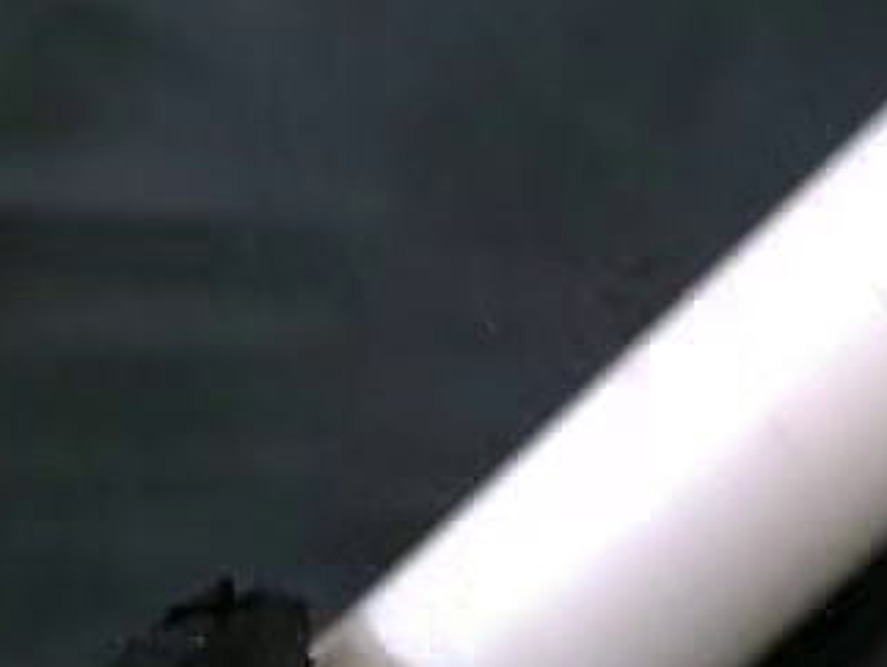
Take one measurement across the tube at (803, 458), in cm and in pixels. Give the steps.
Actual size ≈ 3.0 cm
Edges: (671, 313), (883, 545)
Size in the image = sqrt((883 - 671)^2 + (545 - 313)^2) = 314 px
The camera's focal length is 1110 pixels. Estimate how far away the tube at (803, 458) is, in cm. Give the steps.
Depth = focal length * actual size / size in the image = 1110 * 3.0 / 314 = 10.6 cm
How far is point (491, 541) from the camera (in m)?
0.10
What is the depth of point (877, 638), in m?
0.12
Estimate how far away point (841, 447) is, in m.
0.10
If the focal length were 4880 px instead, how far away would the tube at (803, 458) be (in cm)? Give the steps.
Depth = focal length * actual size / size in the image = 4880 * 3.0 / 314 = 46.6 cm
